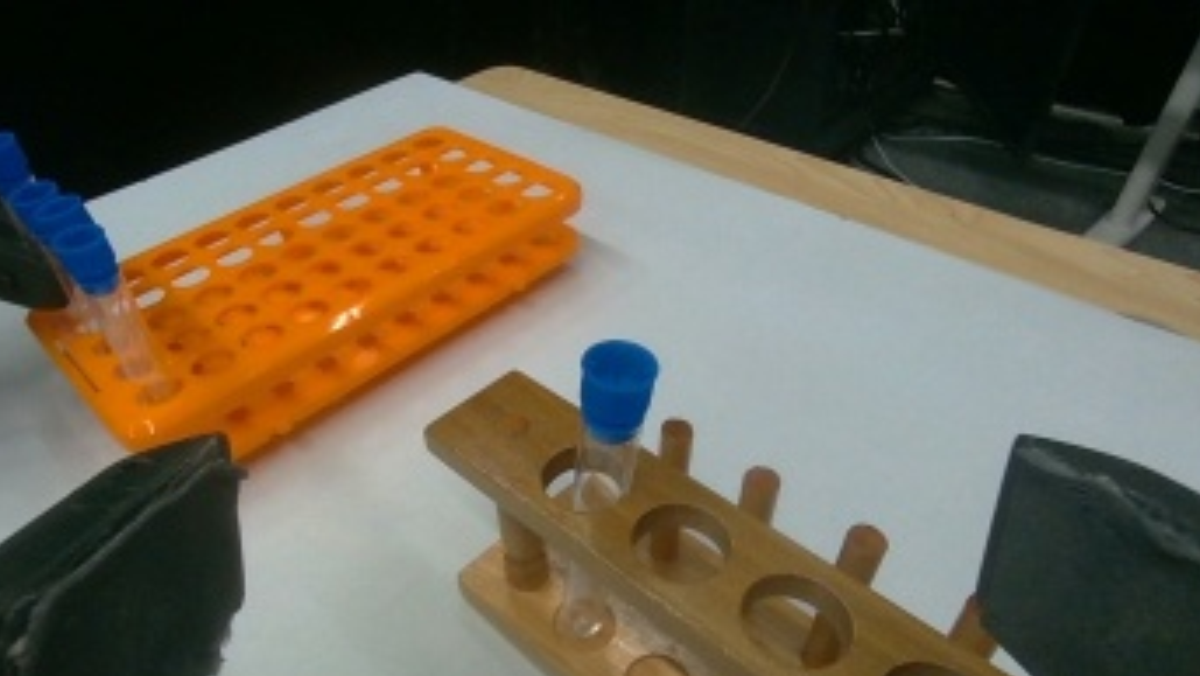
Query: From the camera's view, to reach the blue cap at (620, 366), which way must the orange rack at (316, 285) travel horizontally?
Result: Right.
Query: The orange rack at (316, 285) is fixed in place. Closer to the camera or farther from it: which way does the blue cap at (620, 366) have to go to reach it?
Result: Farther.
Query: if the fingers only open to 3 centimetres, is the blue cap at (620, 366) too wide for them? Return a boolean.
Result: False
